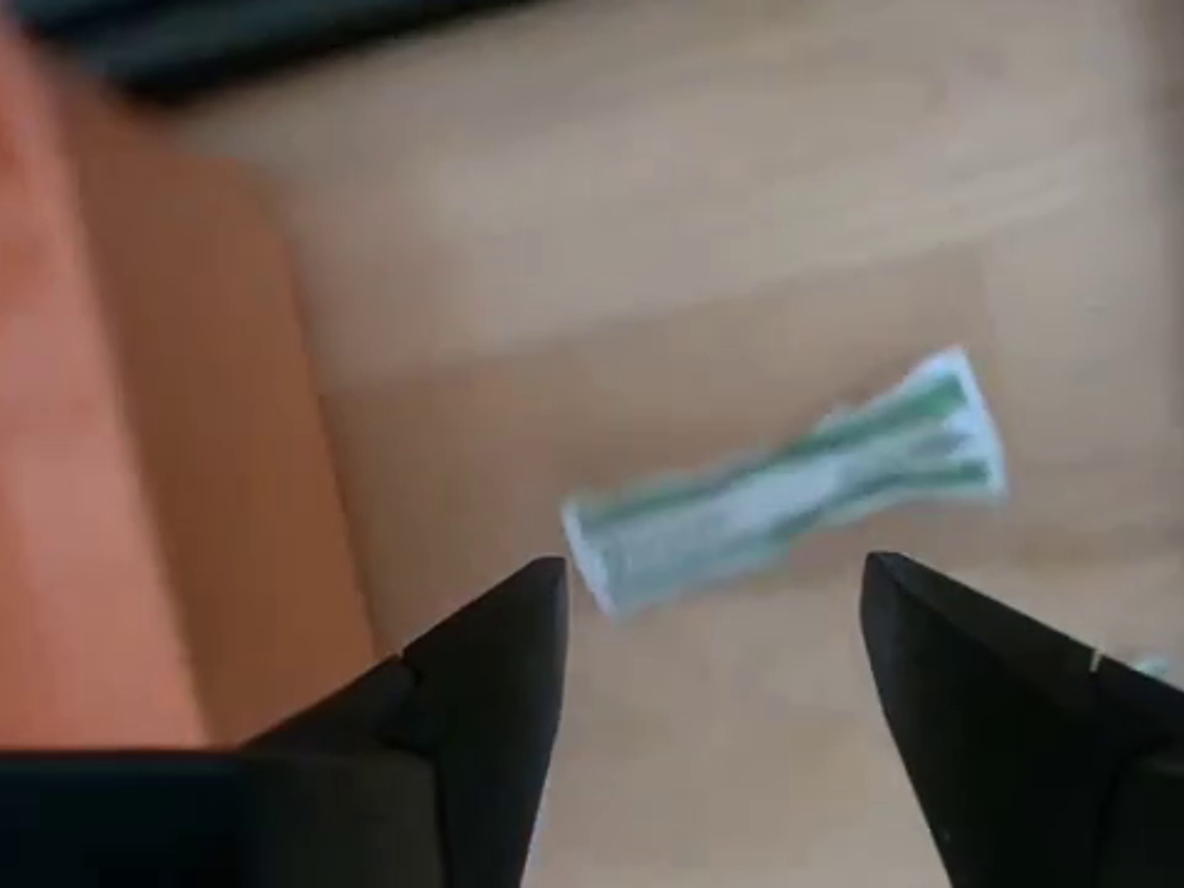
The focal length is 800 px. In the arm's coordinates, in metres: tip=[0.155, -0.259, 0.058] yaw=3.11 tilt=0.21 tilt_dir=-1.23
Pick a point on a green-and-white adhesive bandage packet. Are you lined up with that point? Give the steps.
Green-and-white adhesive bandage packet: pixel (689, 529)
Going straight down, the gripper lands at: (708, 488)
Gap right in the picture ≈ -0.004 m
Gap up in the picture ≈ -0.009 m
Picture right, in the arm's axes = (cos(yaw), sin(yaw)) = (cos(3.11), sin(3.11)) = (-1.000, 0.032)
Picture up, in the arm's axes = (-sin(yaw), cos(yaw)) = (-0.032, -1.000)
Move = gap right × picture right + gap up × picture up = -0.004 × (-1.000, 0.032) + (-0.009) × (-0.032, -1.000) = (0.004, 0.009) m
New position = tip + move = (0.155, -0.259) + (0.004, 0.009) = (0.159, -0.250) m
Distance to move = √(0.004² + 0.009²) = 0.010 m
Lined up (within 0.02 m)? 0.010 < 0.02, so yes
